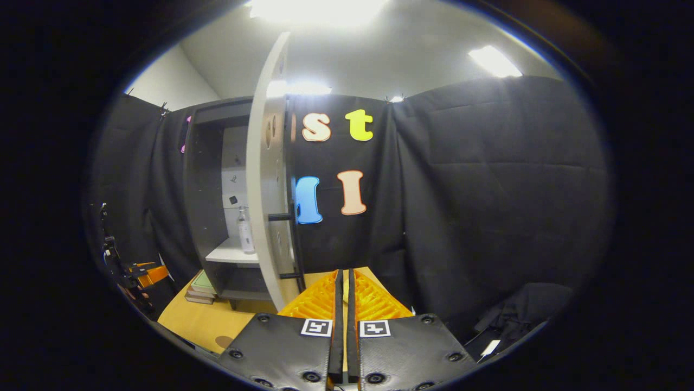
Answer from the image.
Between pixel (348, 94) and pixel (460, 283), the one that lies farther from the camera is pixel (348, 94).
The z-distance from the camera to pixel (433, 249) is 83.4 cm.
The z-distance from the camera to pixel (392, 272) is 104.5 cm.
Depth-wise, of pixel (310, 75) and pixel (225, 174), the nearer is pixel (225, 174).
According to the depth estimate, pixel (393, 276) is 103.8 cm from the camera.
